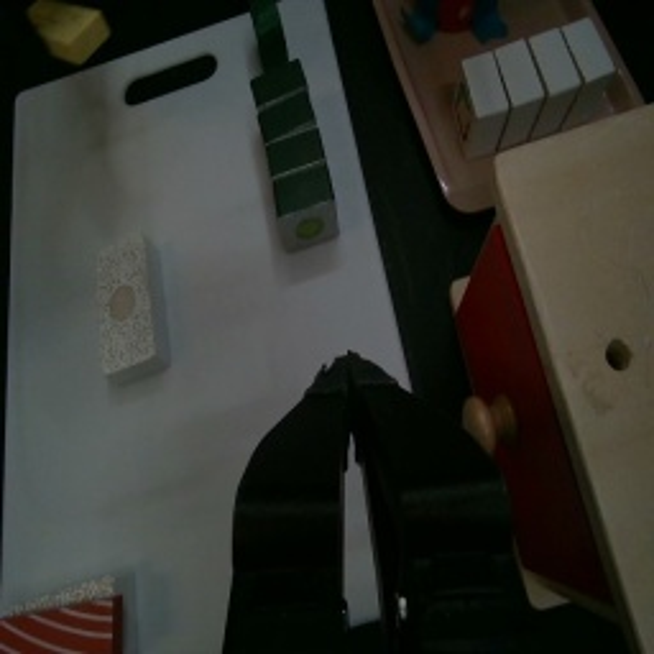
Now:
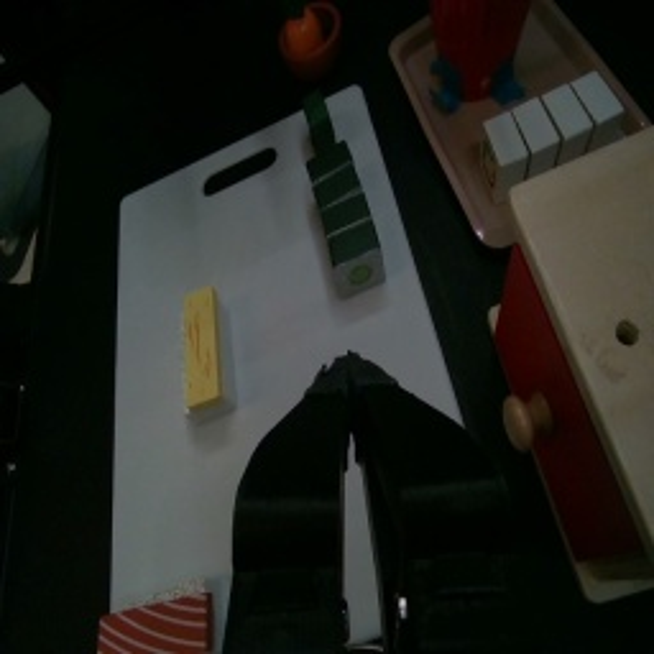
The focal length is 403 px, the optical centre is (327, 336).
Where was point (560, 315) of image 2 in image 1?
[544, 325]
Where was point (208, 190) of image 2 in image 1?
[130, 99]
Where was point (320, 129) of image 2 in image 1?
[270, 40]
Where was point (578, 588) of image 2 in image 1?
[523, 593]
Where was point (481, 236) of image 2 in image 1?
[448, 195]
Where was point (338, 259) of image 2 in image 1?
[285, 208]
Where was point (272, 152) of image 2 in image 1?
[211, 59]
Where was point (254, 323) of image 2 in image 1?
[183, 271]
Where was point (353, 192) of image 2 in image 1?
[306, 127]
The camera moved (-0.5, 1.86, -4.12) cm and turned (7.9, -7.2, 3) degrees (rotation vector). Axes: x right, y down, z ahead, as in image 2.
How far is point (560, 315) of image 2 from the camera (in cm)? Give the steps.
In image 1: (544, 325)
Lens distortion: small
Corrected for the turn = (544, 325) rotated by (-7.9, 7.2, -3) degrees = (616, 368)
Disparity in x = 616 - 560 = 56 px
Pixels from centre = 616 - 327 = 289 px
Depth = (focal length * move right - pixels from centre * move ahead) / disparity = (403 * (-0.5) - 289 * (-4.12)) / 56 = (-201.5 - (-1190.68)) / 56 = 989.18 / 56 = 17.7 cm
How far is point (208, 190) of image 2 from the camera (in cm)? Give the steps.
In image 1: (130, 99)
Lens distortion: small, but non-square pixels can throw off triangulation
Depth: about 42.2 cm
